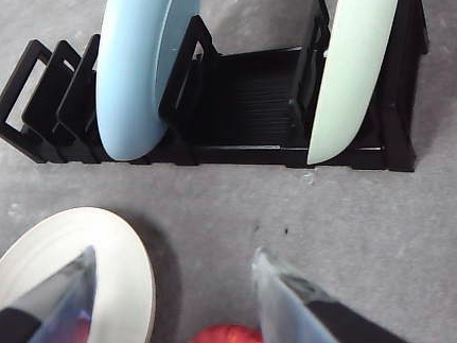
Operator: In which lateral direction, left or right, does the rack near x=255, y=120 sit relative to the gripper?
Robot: right
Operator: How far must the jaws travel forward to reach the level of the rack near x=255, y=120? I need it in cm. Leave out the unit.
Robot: 30
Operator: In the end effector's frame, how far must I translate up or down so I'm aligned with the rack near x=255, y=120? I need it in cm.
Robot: 4 down
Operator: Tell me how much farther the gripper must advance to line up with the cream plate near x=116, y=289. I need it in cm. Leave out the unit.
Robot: 23
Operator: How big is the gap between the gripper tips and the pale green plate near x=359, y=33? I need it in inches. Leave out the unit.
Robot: 6
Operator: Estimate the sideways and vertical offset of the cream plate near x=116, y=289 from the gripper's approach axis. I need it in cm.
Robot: 5 left; 17 down
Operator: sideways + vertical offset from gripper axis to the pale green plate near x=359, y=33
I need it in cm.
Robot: 9 right; 5 up
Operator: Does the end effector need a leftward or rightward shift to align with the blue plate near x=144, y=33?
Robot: left
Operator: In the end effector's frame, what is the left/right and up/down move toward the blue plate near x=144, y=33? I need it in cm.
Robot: 2 left; 4 up
